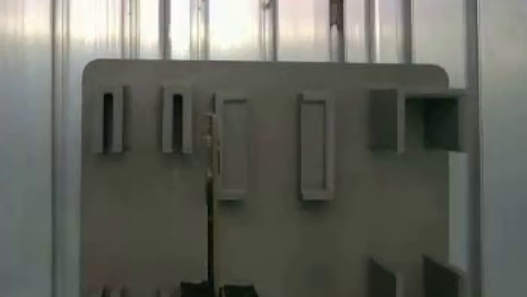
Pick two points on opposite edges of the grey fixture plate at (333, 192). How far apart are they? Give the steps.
Physical size: about 20.6 cm
Edges: (82, 208), (447, 208)
Apparent size = 447 - 82 = 365 px
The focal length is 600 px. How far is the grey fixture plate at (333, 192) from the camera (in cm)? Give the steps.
Depth = focal length * physical size / apparent size = 600 * 20.6 / 365 = 33.9 cm
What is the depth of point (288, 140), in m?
0.33
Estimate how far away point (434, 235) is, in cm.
33.6
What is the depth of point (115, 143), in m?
0.31
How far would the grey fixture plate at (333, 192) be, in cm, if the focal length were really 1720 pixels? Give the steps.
Depth = focal length * physical size / apparent size = 1720 * 20.6 / 365 = 97.1 cm
